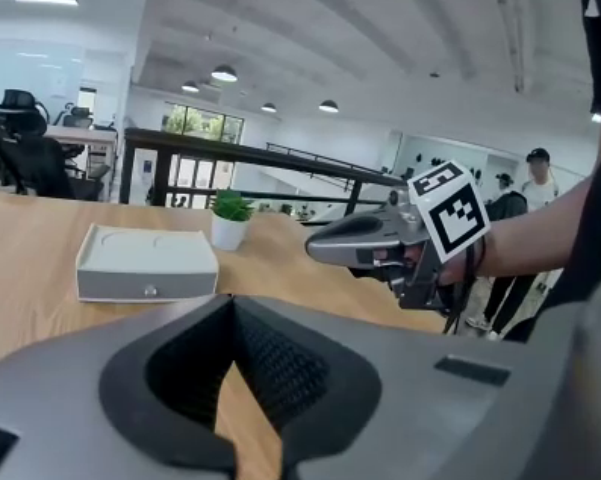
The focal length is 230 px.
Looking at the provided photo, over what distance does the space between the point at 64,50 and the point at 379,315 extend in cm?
598.1

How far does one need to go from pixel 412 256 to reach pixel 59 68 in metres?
5.787

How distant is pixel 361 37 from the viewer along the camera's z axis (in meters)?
3.711

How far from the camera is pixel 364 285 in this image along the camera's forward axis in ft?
2.307

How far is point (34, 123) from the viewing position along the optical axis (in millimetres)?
512

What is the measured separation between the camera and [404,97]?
18.537 ft

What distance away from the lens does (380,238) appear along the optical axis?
257 mm

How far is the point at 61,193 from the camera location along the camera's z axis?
832mm

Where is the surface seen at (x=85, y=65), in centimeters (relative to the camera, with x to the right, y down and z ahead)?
(-419.6, -341.5, 236.6)

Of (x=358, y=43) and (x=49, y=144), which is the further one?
(x=358, y=43)

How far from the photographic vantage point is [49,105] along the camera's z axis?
2.098 metres

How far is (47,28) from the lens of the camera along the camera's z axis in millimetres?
1326

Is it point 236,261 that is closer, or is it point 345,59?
point 236,261

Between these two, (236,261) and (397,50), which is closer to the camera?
(236,261)

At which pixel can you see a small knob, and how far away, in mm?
(147, 289), 338 mm

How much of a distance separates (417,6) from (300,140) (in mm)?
4396

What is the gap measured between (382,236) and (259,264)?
0.424m

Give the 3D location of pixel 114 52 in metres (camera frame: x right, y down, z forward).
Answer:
(-3.673, -3.818, 2.616)
